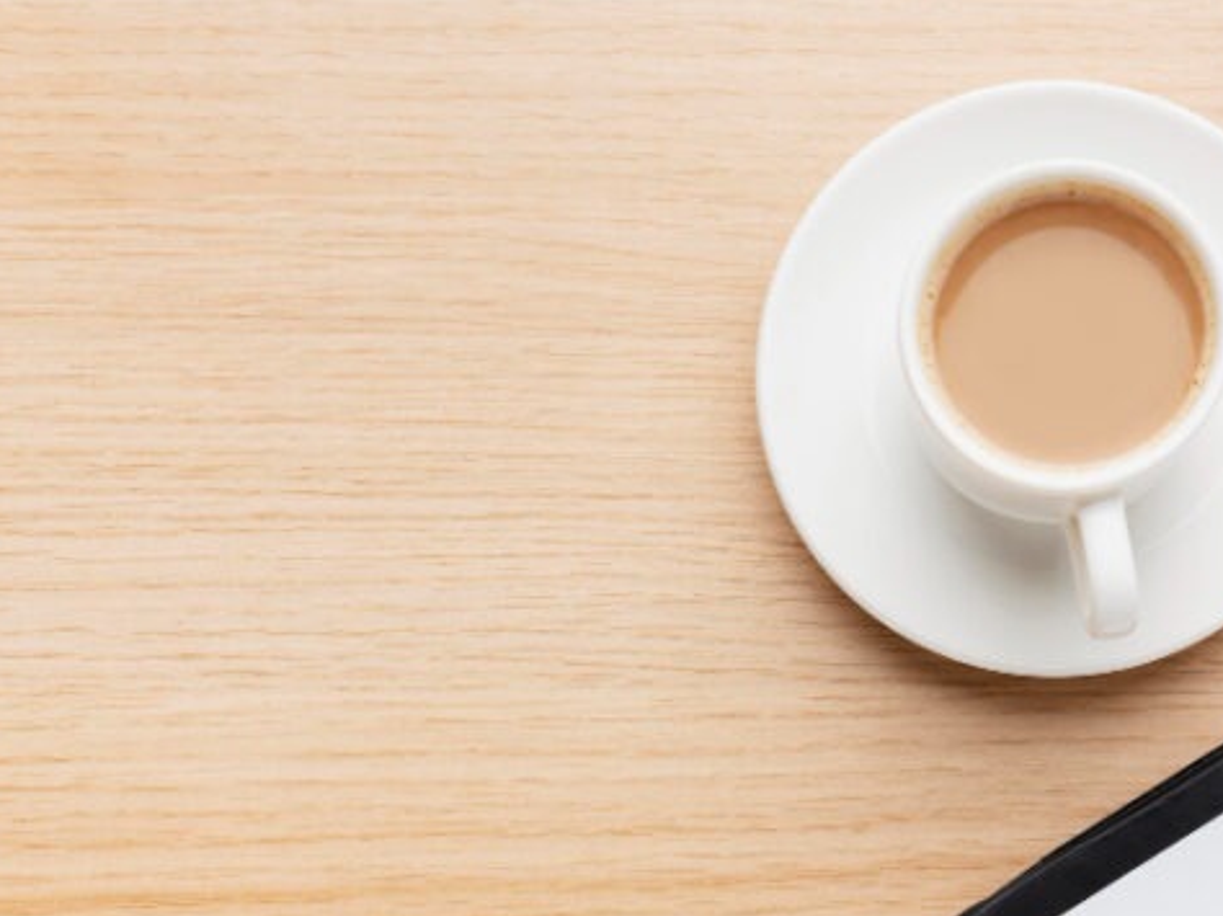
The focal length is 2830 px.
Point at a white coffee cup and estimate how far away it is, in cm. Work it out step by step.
Location: (1061, 481)
Opposite edges: (1041, 166), (1097, 636)
Span in the image = √((1097 − 1041)² + (636 − 166)²) = 473 px
Real span ≈ 8.5 cm
Distance = focal length × real span / span in the image = 2830 × 8.5 / 473 = 50.9 cm
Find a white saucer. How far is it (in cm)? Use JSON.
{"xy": [1017, 561], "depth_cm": 53.5}
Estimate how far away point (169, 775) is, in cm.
53.9
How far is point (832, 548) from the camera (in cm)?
53.2
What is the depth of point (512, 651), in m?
0.54
